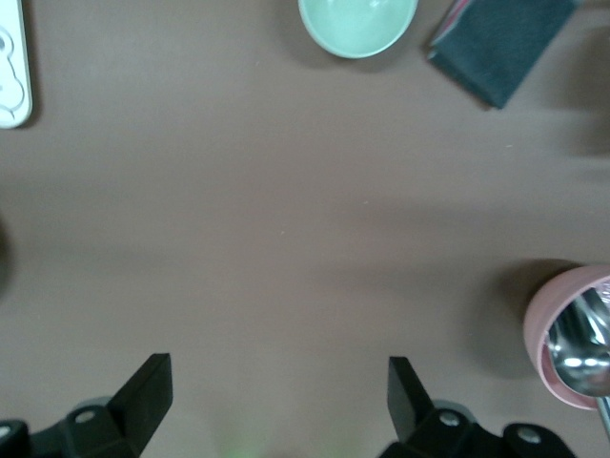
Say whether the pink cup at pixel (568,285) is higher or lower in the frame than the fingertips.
higher
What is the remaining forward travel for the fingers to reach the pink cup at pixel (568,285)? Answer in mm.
approximately 282 millimetres
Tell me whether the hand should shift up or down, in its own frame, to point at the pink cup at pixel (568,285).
down
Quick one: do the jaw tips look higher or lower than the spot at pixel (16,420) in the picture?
higher
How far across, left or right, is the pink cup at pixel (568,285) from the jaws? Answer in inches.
right by 13.2 inches
